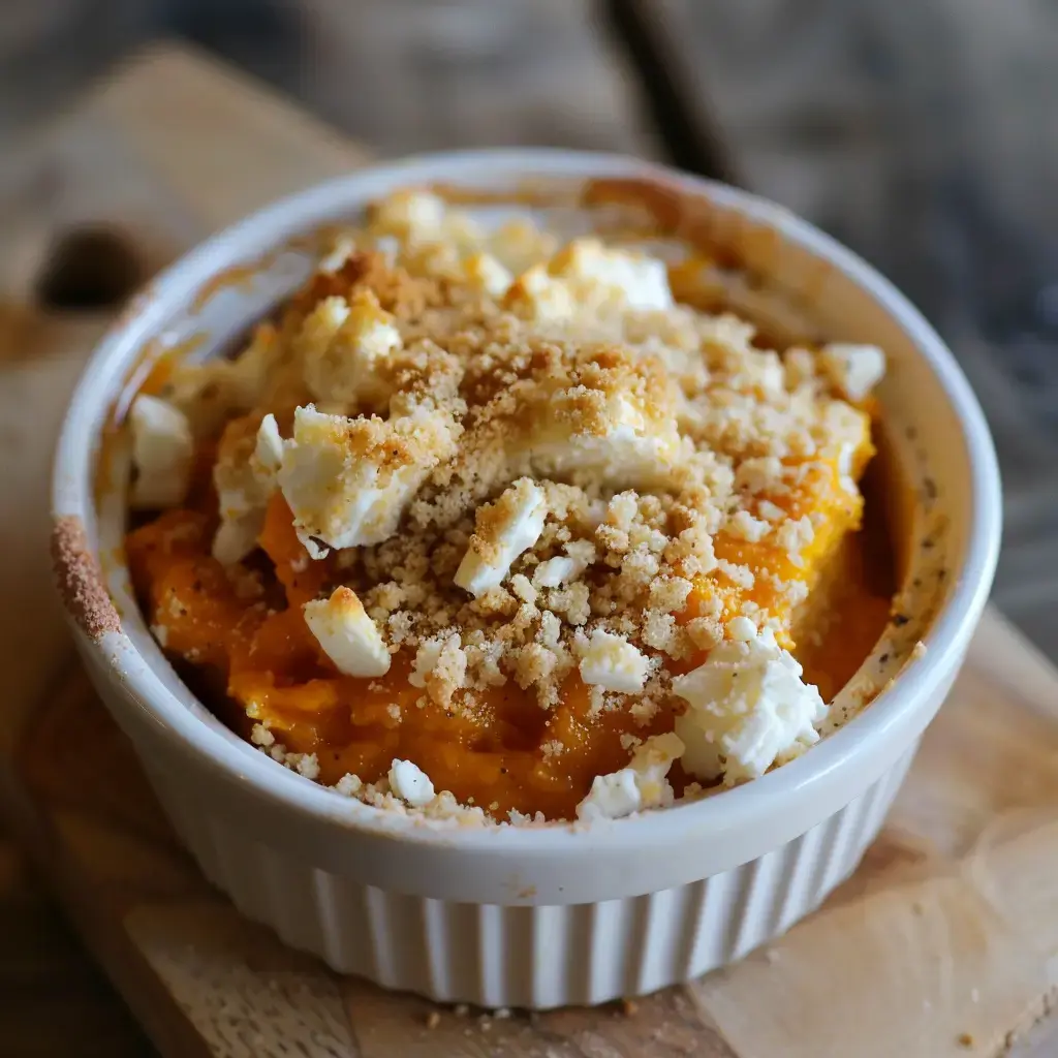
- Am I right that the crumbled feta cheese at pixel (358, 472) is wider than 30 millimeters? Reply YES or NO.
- NO
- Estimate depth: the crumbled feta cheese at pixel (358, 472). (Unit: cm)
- 19 centimeters
